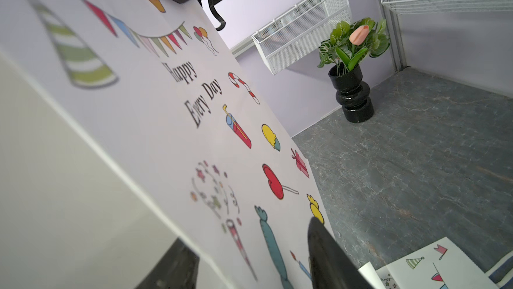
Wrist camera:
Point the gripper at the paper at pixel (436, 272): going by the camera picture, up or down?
down

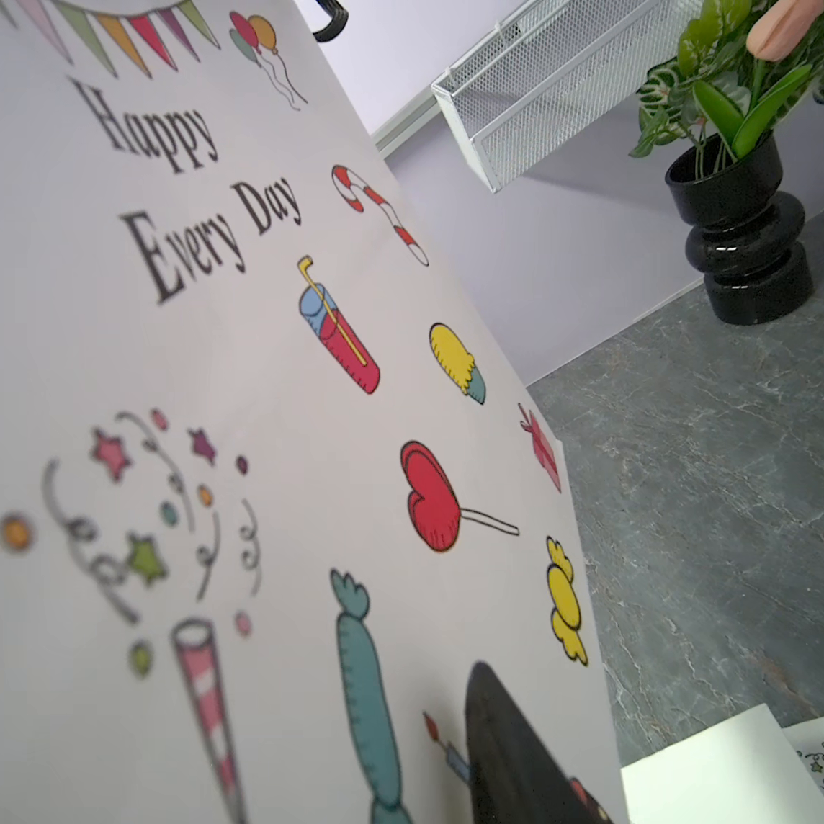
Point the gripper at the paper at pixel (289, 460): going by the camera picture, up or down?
up

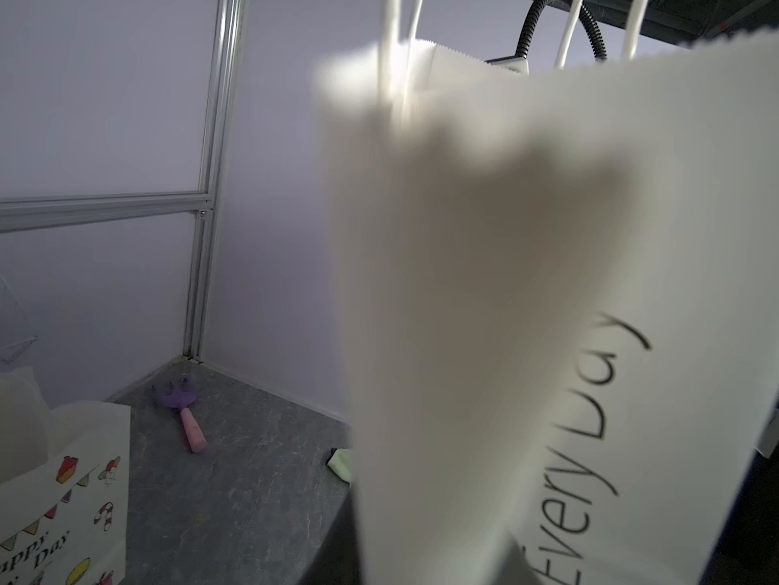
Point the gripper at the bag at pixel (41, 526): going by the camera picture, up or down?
down

